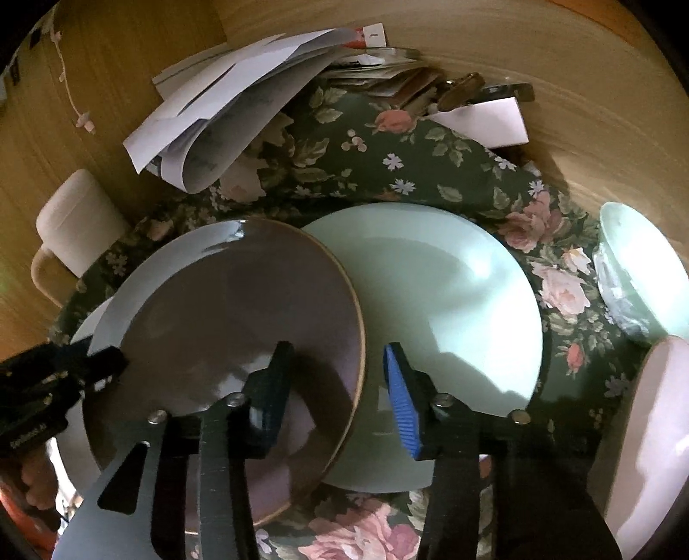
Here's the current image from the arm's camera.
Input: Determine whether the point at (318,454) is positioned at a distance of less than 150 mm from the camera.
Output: yes
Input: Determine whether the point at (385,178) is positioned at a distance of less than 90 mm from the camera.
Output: no
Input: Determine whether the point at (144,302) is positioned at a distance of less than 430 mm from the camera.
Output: yes
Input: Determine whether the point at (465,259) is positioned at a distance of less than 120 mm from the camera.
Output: no
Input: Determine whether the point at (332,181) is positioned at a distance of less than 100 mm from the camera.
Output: no
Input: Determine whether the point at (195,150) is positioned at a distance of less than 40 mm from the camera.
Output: no
